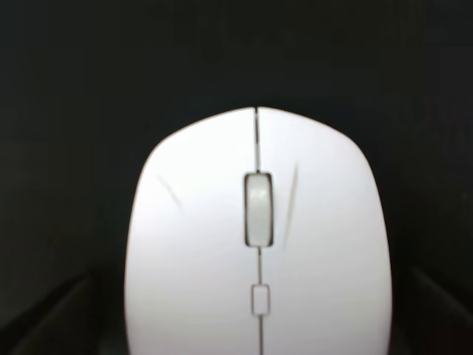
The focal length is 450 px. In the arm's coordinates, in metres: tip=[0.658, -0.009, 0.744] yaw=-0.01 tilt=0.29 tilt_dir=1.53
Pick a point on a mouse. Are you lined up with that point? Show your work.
Mouse: pixel (259, 245)
Spot straight below the gripper: (247, 290)
Gap right in the image ≈ 0.001 m
Gap up in the image ≈ 0.017 m
Image right, in the arm's axes = (cos(yaw), sin(yaw)) = (cos(-0.01), sin(-0.01)) = (1.000, -0.010)
Image up, in the arm's axes = (-sin(yaw), cos(yaw)) = (0.010, 1.000)
Move = gap right × image right + gap up × image up = 0.001 × (1.000, -0.010) + 0.017 × (0.010, 1.000) = (0.001, 0.017) m
Goal = tip + move = (0.658, -0.009) + (0.001, 0.017) = (0.659, 0.008) m
Distance to move = √(0.001² + 0.017²) = 0.017 m
Lined up (within 0.02 m)? 0.017 < 0.02, so yes
